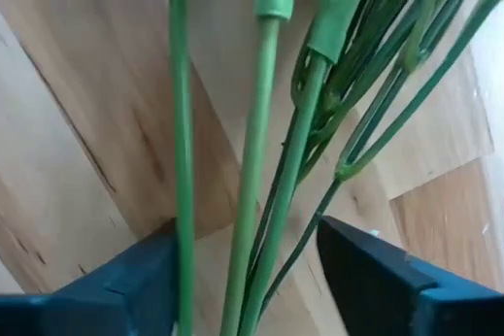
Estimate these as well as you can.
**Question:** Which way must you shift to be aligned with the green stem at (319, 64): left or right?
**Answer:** right

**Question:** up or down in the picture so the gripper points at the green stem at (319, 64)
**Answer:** up

